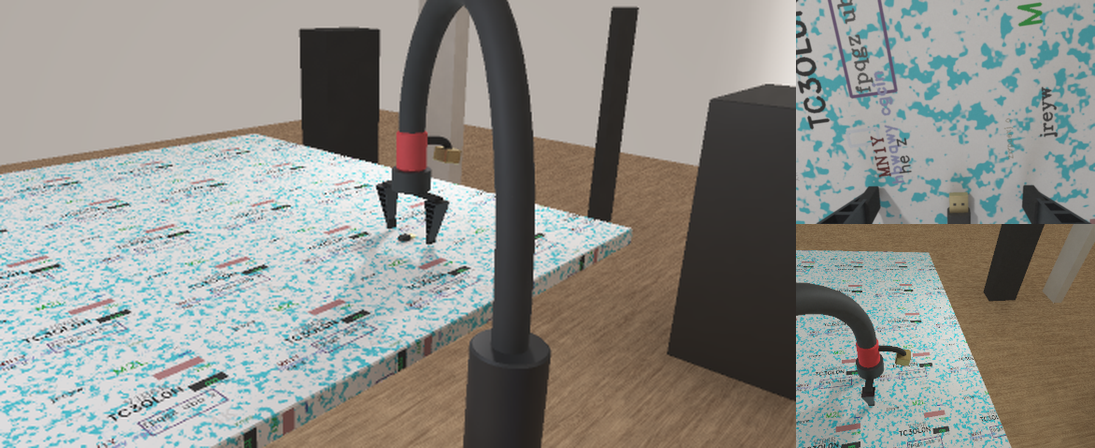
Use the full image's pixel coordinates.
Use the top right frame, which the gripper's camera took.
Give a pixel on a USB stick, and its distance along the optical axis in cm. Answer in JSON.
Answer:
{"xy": [958, 208], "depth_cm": 12.1}

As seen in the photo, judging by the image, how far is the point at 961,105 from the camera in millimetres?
117

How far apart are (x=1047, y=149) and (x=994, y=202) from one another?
0.164ft

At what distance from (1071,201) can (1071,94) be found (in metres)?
0.073

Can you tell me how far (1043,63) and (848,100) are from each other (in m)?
0.120

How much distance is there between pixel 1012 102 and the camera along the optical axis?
11.6cm

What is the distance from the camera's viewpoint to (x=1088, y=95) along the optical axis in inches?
4.54

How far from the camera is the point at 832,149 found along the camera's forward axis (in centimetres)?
12.2

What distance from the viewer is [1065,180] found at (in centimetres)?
12.5

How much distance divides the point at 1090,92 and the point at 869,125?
13.8 centimetres

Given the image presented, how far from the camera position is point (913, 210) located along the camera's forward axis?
0.130 meters

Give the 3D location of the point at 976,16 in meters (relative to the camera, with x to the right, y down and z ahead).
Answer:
(0.018, -0.054, 0.108)

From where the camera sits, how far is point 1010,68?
4.44 inches

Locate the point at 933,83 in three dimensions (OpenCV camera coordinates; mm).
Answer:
(-7, -18, 114)

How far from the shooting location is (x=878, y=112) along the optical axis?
0.386ft
